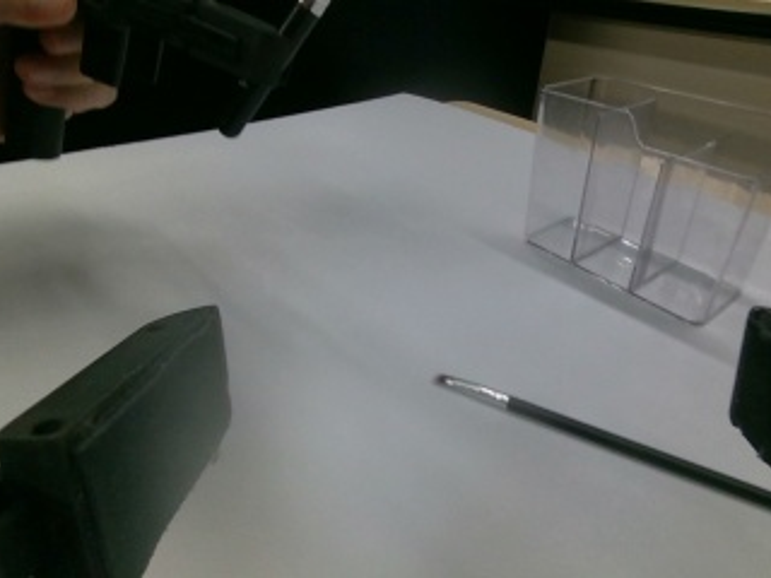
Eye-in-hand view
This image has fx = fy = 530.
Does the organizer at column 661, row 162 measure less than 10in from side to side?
yes
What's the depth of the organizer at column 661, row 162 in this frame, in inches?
~10.2in
